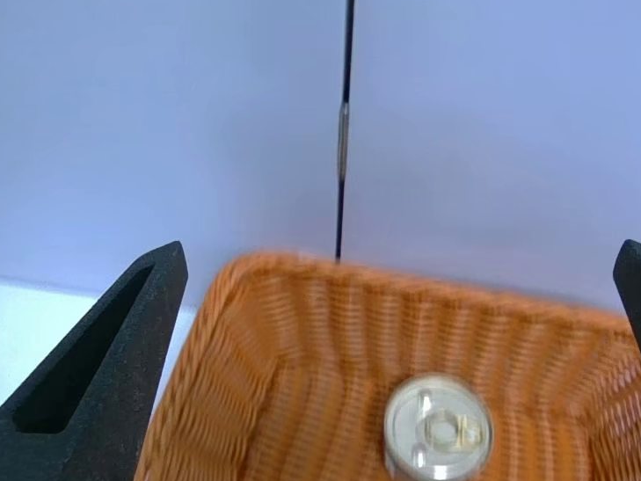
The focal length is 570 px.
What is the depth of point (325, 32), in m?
0.257
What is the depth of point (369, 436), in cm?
38.2
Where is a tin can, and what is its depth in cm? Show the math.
Pixel: (436, 415)
Opposite edges: (384, 433), (491, 433)
Size in pixels = 491 - 384 = 107 px
Physical size ~ 6.5 cm
Distance from the camera = focal length * physical size / size in pixels = 570 * 6.5 / 107 = 34.6 cm
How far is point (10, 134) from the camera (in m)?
0.333
